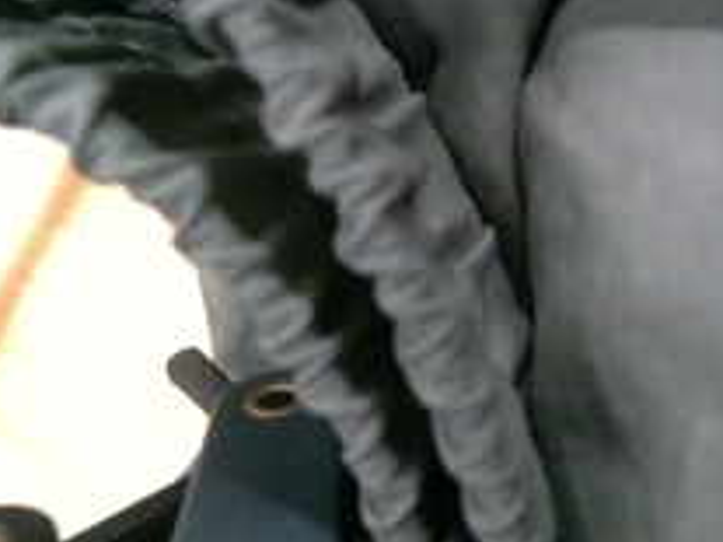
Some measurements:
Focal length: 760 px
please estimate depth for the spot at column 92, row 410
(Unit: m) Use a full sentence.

Seen from the camera, the spot at column 92, row 410 lies at a depth of 0.171 meters.

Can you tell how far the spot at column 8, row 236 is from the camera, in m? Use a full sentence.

The range from the camera to the spot at column 8, row 236 is 0.176 meters.

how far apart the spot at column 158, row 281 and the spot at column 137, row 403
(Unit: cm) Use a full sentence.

The vector from the spot at column 158, row 281 to the spot at column 137, row 403 has a length of 2.7 centimeters.

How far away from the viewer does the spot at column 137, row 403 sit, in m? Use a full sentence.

Relative to the camera, the spot at column 137, row 403 sits at a depth of 0.169 meters.

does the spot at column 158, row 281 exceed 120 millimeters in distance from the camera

Yes

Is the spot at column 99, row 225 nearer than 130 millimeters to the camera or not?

No

